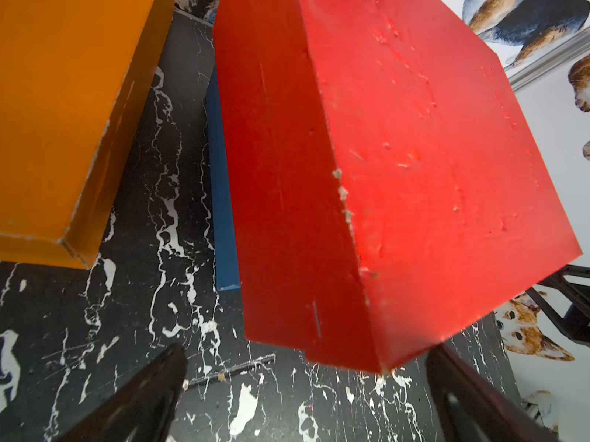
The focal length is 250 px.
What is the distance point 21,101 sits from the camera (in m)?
0.146

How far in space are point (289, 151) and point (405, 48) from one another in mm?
101

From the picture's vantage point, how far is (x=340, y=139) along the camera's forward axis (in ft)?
0.284

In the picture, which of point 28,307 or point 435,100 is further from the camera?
point 28,307

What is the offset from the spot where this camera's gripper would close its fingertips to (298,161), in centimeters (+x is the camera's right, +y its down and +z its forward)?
(-0.4, -7.1, 0.3)

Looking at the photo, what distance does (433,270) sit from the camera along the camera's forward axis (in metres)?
0.091

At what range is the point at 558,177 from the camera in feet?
1.765

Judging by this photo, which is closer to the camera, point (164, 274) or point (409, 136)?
point (409, 136)

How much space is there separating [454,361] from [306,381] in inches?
10.54

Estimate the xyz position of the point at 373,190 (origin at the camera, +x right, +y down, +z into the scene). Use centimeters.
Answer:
(2.8, -1.0, 8.7)

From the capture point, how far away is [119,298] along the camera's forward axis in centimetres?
24.0

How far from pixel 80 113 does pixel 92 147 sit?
2.2cm

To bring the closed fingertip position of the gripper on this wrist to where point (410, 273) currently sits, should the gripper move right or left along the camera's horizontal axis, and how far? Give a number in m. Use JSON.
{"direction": "right", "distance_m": 0.034}

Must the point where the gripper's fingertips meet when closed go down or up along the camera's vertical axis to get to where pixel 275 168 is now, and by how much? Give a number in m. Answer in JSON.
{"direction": "up", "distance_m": 0.071}

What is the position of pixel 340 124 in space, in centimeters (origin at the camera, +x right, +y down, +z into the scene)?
(1.7, -3.3, 8.9)

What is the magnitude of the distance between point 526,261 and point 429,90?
115 millimetres

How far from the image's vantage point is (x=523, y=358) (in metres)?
0.588

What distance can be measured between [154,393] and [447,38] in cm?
26.8

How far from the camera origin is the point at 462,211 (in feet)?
0.387

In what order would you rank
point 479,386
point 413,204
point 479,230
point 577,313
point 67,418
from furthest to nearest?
point 577,313 → point 67,418 → point 479,230 → point 413,204 → point 479,386

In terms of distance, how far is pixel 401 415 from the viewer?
365 mm

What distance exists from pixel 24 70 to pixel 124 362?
0.701ft

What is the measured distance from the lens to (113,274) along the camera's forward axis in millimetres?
243

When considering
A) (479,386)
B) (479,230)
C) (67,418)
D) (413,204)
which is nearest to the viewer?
(479,386)

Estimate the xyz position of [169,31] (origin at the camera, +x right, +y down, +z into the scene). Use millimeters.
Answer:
(-170, -243, 344)

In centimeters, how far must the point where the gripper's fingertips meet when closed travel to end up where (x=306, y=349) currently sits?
0.4

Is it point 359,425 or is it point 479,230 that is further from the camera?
point 359,425
